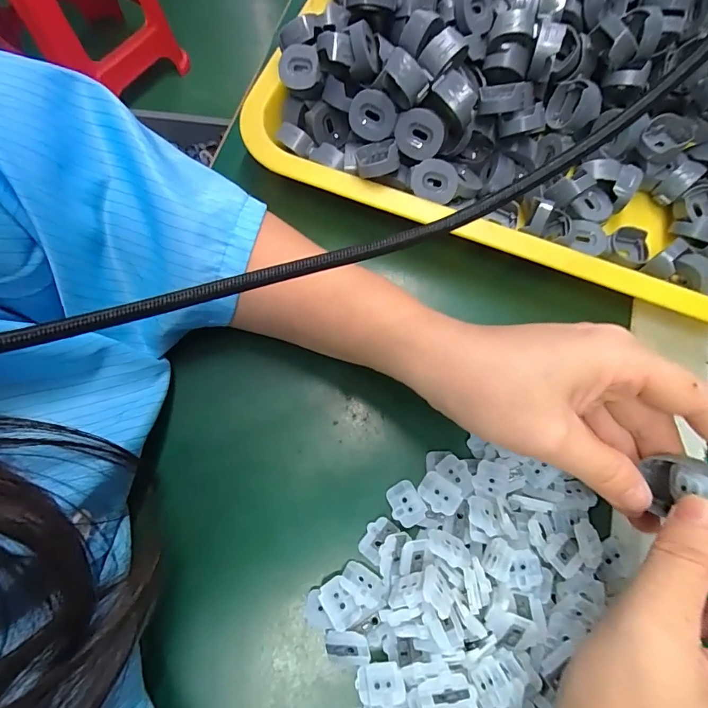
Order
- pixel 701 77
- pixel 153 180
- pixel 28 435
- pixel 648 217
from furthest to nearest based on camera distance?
1. pixel 648 217
2. pixel 701 77
3. pixel 153 180
4. pixel 28 435

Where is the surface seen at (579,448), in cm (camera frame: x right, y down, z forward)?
(8.9, 3.7, 16.4)

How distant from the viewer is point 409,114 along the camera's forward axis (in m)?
0.235

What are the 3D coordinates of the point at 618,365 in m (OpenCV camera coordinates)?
(0.102, 0.004, 0.161)

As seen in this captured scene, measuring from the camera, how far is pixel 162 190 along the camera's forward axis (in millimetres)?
191

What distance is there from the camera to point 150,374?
22.0 cm

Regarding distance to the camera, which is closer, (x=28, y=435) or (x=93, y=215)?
(x=28, y=435)

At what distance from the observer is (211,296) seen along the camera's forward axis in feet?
0.403

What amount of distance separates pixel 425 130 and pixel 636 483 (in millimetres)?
207

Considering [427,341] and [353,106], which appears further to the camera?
[353,106]

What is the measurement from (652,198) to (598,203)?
44 millimetres

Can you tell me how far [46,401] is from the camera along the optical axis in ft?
0.610

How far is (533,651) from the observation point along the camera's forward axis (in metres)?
0.193

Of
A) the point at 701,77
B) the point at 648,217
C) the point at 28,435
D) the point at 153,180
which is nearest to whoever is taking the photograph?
the point at 28,435

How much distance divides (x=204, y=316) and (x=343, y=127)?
15.5 centimetres

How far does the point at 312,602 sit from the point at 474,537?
0.087 metres

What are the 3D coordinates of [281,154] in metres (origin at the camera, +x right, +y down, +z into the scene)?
(-0.044, -0.121, 0.253)

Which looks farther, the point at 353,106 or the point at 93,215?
the point at 353,106

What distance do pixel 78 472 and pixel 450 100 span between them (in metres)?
0.257

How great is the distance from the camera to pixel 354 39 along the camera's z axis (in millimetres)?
227

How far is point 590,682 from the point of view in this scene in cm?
13.7

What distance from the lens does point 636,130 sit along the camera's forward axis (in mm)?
259

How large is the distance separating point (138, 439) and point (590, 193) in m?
0.301
